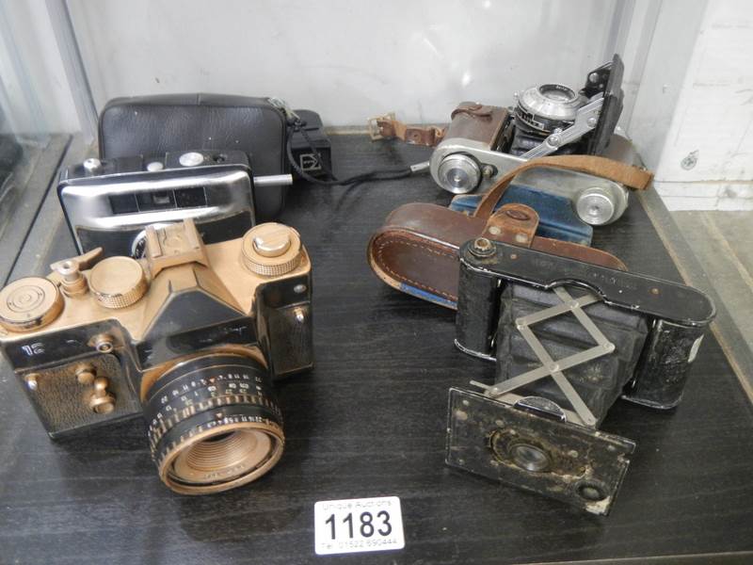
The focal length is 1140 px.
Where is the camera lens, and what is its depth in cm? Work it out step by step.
Pixel: (214, 424)
Opposite edges: (175, 491), (251, 359)
Size in pixels = sqrt((251 - 175)^2 + (491 - 359)^2) = 152 px
Real size: about 6.8 cm
Depth = focal length * real size / size in pixels = 1140 * 6.8 / 152 = 51.0 cm
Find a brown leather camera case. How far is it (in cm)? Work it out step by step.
Pixel: (447, 229)
Opposite edges: (371, 266), (650, 178)
Size in pixels = sqrt((650 - 371)^2 + (266 - 178)^2) = 293 px
Real size: about 15.3 cm
Depth = focal length * real size / size in pixels = 1140 * 15.3 / 293 = 59.5 cm
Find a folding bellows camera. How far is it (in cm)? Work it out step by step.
Pixel: (565, 367)
Opposite edges: (494, 477), (621, 271)
Size in pixels = sqrt((621 - 494)^2 + (477 - 271)^2) = 242 px
Real size: about 11.3 cm
Depth = focal length * real size / size in pixels = 1140 * 11.3 / 242 = 53.2 cm
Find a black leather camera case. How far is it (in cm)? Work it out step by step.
Pixel: (200, 132)
Opposite edges: (103, 113), (283, 151)
Size in pixels = sqrt((283 - 103)^2 + (151 - 113)^2) = 184 px
Real size: about 10.3 cm
Depth = focal length * real size / size in pixels = 1140 * 10.3 / 184 = 63.8 cm
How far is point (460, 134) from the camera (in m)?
0.665
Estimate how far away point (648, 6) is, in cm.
73.5
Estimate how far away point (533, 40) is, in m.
0.744
